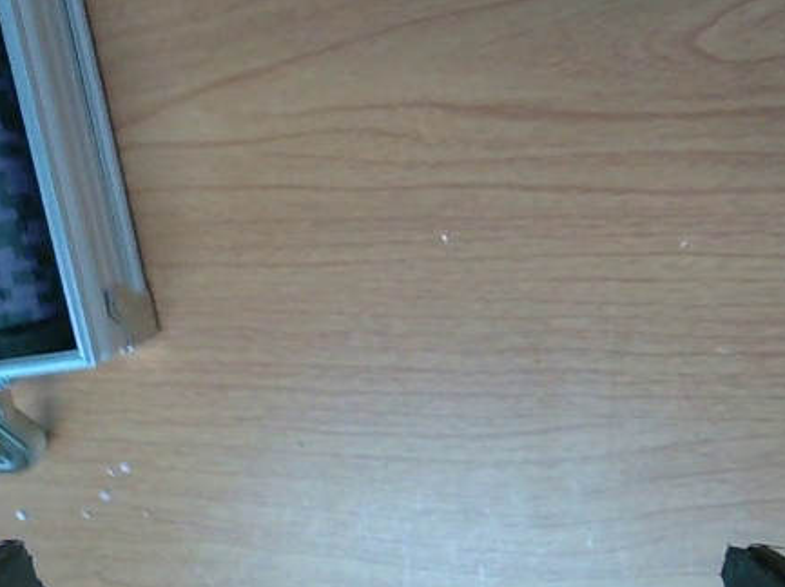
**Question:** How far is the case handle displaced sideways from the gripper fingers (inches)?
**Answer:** left by 4.8

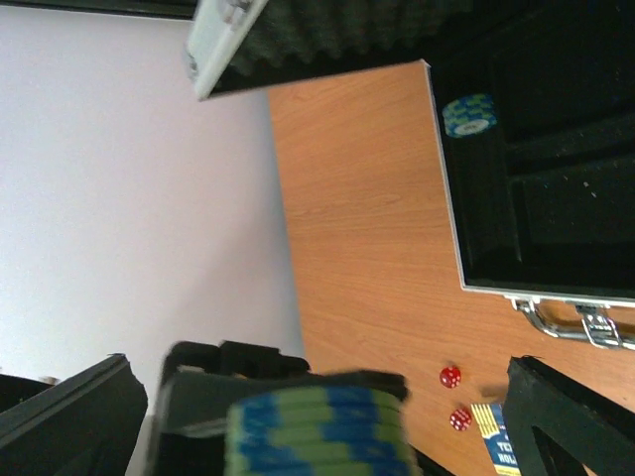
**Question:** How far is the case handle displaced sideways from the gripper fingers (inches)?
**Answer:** right by 7.5

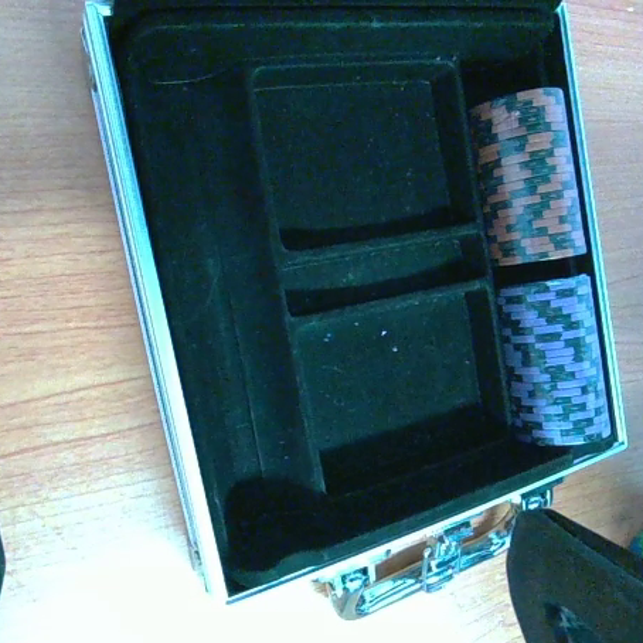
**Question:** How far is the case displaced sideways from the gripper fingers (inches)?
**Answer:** right by 1.0

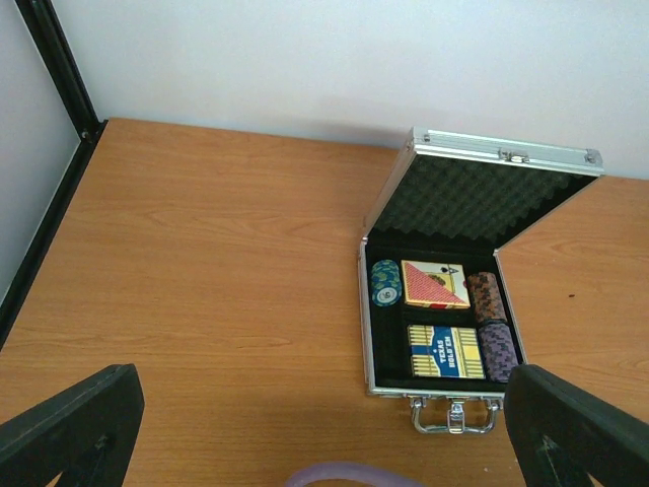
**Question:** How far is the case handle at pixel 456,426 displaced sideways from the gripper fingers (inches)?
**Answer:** right by 6.1

